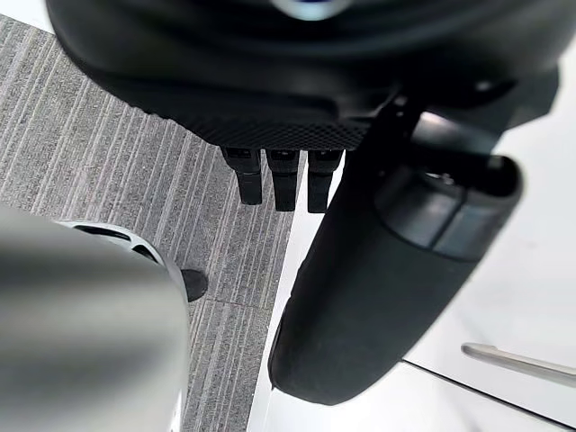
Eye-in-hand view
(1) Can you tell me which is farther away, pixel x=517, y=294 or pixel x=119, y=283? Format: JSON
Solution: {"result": "pixel x=517, y=294"}
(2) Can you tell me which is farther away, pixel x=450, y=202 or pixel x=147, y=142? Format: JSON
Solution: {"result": "pixel x=147, y=142"}
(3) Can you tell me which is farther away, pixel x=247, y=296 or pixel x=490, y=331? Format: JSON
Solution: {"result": "pixel x=247, y=296"}
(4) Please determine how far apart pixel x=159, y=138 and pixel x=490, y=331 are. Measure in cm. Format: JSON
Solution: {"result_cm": 64.2}
